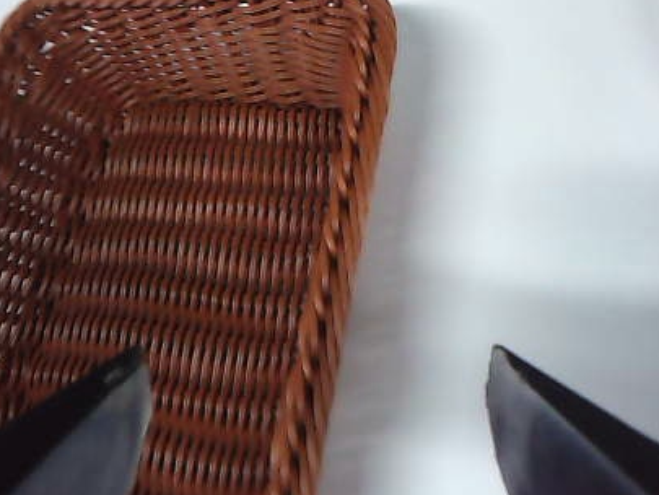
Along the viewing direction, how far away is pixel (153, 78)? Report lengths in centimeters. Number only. 35.6
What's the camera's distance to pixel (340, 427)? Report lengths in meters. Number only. 0.299
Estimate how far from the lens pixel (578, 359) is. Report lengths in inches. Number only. 10.9
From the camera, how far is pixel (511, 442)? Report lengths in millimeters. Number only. 119
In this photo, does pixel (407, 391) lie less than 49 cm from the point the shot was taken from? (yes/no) Yes.
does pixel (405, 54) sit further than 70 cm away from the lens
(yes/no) No.
